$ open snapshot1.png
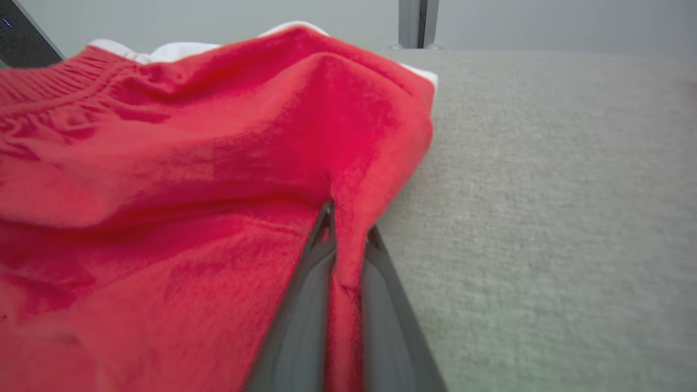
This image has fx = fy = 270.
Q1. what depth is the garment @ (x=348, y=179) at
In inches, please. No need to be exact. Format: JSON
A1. {"result_in": 4}

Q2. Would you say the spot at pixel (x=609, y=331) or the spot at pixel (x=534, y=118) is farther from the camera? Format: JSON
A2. {"result": "spot at pixel (x=534, y=118)"}

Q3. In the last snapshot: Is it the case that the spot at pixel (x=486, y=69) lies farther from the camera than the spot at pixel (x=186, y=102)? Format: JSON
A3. {"result": true}

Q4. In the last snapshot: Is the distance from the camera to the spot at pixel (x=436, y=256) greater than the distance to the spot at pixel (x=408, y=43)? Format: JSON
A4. {"result": false}

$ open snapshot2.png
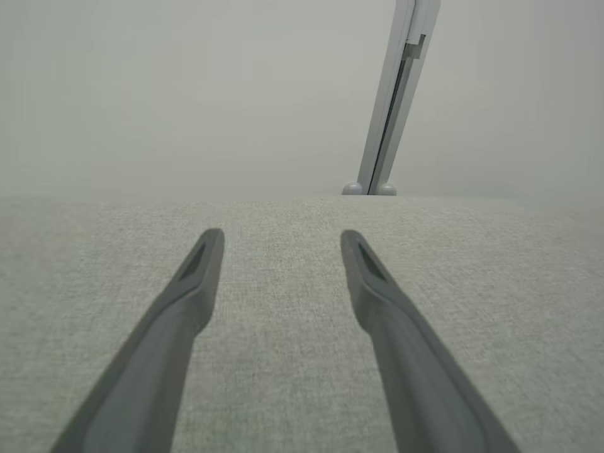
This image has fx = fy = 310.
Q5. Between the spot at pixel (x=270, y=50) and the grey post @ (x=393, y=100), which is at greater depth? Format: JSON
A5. {"result": "grey post @ (x=393, y=100)"}

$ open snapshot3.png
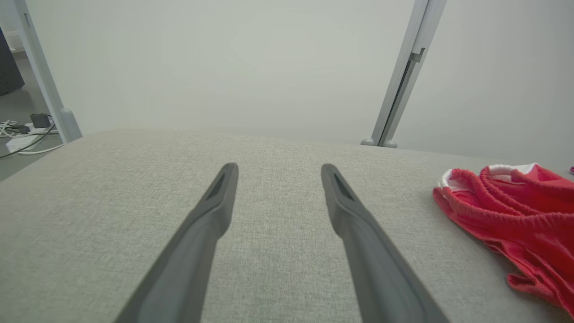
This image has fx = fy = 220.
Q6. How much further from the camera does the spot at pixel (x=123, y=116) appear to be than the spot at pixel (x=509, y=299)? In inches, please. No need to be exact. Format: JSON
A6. {"result_in": 20}

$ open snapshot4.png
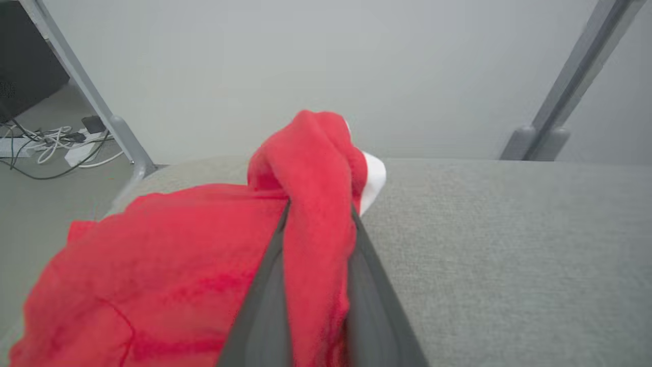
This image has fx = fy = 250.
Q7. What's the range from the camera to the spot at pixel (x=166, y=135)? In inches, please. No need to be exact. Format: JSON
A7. {"result_in": 25}

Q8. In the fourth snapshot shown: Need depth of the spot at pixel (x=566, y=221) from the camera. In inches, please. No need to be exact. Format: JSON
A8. {"result_in": 8}

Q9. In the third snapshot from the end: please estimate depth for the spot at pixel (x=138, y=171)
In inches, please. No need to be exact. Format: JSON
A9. {"result_in": 20}

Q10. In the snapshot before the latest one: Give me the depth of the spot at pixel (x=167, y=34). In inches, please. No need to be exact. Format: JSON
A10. {"result_in": 21}

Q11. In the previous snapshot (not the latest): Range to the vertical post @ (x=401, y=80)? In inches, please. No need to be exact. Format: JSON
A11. {"result_in": 23}

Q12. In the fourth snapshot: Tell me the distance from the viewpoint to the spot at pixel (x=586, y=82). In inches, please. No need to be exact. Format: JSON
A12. {"result_in": 16}

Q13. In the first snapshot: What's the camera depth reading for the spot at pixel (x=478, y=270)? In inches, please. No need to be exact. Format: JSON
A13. {"result_in": 3}

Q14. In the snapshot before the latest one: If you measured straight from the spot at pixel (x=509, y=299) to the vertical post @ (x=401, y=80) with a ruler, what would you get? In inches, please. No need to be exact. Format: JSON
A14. {"result_in": 21}

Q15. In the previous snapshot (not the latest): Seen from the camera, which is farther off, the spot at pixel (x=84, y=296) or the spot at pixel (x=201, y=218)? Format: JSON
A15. {"result": "spot at pixel (x=84, y=296)"}

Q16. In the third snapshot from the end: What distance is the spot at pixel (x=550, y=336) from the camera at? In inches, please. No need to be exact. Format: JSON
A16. {"result_in": 6}

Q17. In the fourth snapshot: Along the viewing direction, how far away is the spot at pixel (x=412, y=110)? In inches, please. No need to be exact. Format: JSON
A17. {"result_in": 20}

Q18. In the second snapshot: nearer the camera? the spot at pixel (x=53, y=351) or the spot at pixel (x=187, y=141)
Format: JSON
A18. {"result": "spot at pixel (x=53, y=351)"}

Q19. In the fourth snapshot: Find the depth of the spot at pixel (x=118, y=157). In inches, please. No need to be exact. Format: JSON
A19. {"result_in": 35}

